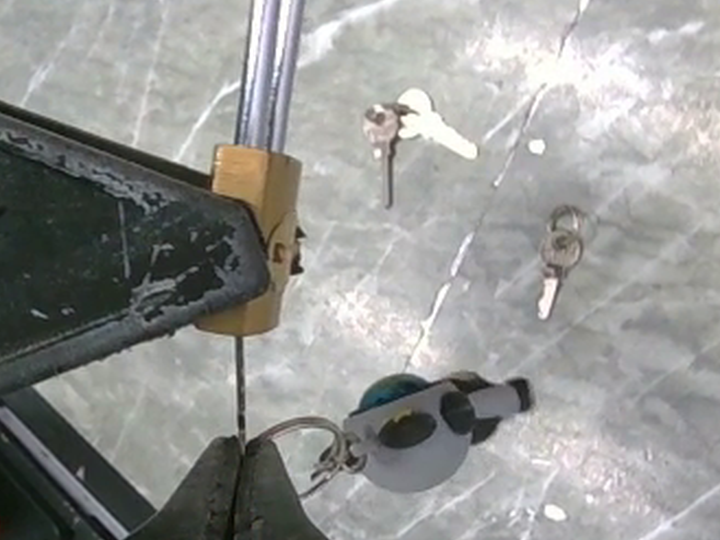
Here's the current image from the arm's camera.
**Question:** Point (322, 370) is further than point (265, 235) by how much? I need it in inches. Answer in a sentence.
**Answer:** Along the optical axis, point (322, 370) is offset behind point (265, 235) by 11.2 inches.

**Question:** Point (314, 145) is further than point (559, 208) by how much? I need it in inches. Answer in a sentence.
**Answer:** Along the optical axis, point (314, 145) is offset behind point (559, 208) by 2.8 inches.

**Question:** If I'm looking through this camera, how far away is point (585, 280)? I need it in inches. Tell me briefly.
**Answer:** Point (585, 280) lies at roughly 13.2 inches from the camera.

**Question:** distance camera point (274, 506)
I need it in inches. Tell me briefly.
**Answer:** Point (274, 506) sits 4.2 inches from the camera.

**Question:** Next, the distance between point (274, 506) and point (559, 208). I need it in inches. Answer in a sentence.
**Answer:** Measured in 3D, the distance from point (274, 506) to point (559, 208) is 10.1 inches.

**Question:** Guess how far point (712, 1) is from the lens. I need it in inches. Answer in a sentence.
**Answer:** The distance between the camera and point (712, 1) comes out to 12.6 inches.

